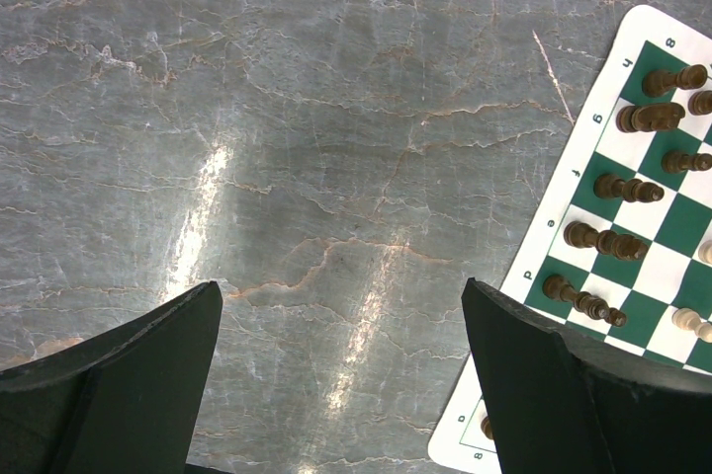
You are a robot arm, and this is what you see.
From which side should air be blown at the pale pawn @ (687, 321) to move it toward the photo's middle, right or left?
Right.

If air were blown at the board @ (702, 211) from the outside inward toward the photo's middle, which way would the board @ (702, 211) be pushed, left or right?
Left.

To set a cup down right next to the dark pawn @ (638, 192), which side of the image should it go on, right or left?
Right.

If we cropped this photo down to only its left half, would the part of the board @ (702, 211) still be in it?
No.

To back off from the dark pawn @ (638, 192), should the gripper head left or right in the camera's view?
Left.

To move the pale pawn @ (687, 321) off the picture by the shortest route, should it be slid left or right?
Right.

